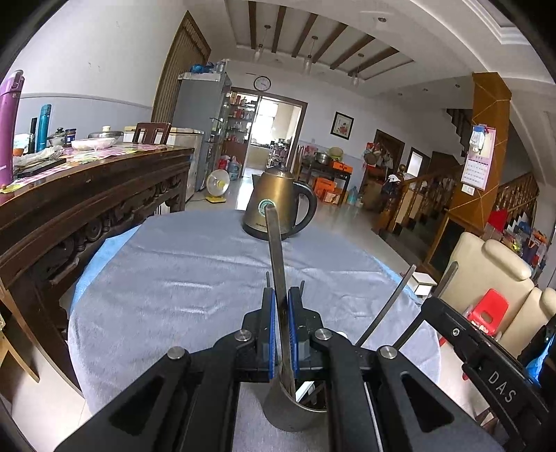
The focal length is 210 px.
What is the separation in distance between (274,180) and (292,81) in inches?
176.75

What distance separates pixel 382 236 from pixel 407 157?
309.6 centimetres

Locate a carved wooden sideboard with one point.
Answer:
(87, 201)

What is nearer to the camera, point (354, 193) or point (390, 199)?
point (390, 199)

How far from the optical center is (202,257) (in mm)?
479

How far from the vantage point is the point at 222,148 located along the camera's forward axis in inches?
163.52

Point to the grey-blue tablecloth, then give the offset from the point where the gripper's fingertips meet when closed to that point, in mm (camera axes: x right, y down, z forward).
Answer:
(173, 278), offset (-208, 45, 256)

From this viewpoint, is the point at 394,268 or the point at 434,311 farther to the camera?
the point at 394,268

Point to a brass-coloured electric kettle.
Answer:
(278,205)

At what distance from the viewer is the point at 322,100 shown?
3927 millimetres

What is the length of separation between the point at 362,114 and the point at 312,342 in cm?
532.7

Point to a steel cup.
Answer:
(288, 414)

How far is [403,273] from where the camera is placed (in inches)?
81.80

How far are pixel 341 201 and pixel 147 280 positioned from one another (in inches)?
171.34

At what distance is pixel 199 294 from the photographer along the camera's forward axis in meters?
0.370

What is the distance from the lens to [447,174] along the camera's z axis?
2757 millimetres

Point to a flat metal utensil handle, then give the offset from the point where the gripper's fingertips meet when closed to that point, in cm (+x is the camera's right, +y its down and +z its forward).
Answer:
(276,250), offset (0.0, -2.8, -0.6)

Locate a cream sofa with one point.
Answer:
(487, 268)

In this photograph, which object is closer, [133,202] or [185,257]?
[185,257]

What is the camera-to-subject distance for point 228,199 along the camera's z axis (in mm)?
2877

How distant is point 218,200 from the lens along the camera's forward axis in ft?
8.838

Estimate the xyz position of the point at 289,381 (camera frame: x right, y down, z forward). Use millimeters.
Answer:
(8, 98, 122)

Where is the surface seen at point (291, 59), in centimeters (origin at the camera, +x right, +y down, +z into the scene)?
(26.3, -341.0, 298.4)
